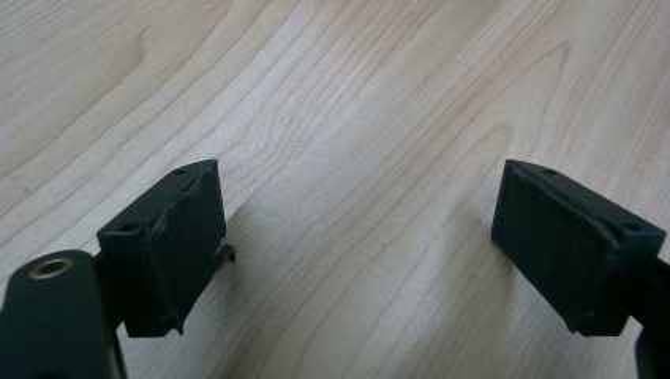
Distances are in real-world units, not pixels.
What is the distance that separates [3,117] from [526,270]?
0.546 feet

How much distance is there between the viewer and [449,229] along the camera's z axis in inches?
3.98

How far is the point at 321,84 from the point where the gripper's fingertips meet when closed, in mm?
44

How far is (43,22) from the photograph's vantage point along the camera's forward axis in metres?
0.135

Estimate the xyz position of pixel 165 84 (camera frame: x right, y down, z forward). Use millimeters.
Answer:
(-61, -38, 123)

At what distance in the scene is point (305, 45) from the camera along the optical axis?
131mm

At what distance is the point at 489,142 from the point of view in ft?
0.372

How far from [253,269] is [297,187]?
28mm

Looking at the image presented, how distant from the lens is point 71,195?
0.105 meters

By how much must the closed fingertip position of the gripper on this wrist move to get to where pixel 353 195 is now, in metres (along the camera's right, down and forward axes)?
(-0.004, 0.000, -0.006)

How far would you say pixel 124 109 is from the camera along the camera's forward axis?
11.8 centimetres

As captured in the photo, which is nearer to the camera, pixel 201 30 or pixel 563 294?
pixel 563 294

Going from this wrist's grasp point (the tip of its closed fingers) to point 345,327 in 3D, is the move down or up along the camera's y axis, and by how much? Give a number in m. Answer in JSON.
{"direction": "down", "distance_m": 0.034}

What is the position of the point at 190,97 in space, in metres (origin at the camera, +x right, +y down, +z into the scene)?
(-0.051, -0.033, 0.121)

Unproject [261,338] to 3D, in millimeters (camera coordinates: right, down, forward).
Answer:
(-19, 39, 89)

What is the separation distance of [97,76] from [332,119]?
0.088 m

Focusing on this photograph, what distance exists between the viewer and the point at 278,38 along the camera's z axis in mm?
132

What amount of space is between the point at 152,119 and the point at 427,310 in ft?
0.351

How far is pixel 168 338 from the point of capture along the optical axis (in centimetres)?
8.9

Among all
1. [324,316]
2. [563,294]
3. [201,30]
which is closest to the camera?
[563,294]

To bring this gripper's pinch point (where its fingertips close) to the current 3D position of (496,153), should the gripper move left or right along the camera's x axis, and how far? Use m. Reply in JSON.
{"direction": "right", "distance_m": 0.043}

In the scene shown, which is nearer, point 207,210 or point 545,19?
point 207,210

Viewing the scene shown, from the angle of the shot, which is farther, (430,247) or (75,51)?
(75,51)

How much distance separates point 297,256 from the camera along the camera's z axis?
9.8 centimetres

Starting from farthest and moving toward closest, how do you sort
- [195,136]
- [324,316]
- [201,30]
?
1. [201,30]
2. [195,136]
3. [324,316]

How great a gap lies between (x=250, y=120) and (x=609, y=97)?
127 mm

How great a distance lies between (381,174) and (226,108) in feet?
0.191
